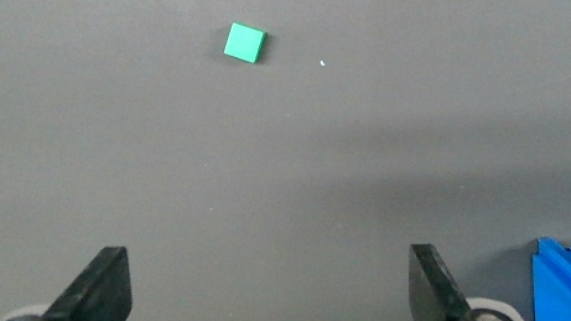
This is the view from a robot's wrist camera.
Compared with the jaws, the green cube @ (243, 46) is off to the left.
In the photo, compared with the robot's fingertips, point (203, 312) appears lower.
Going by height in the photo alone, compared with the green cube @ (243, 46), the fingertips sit lower.
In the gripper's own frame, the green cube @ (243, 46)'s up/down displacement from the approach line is 8.4 cm up.
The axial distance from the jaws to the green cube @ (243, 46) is 37.9 cm.
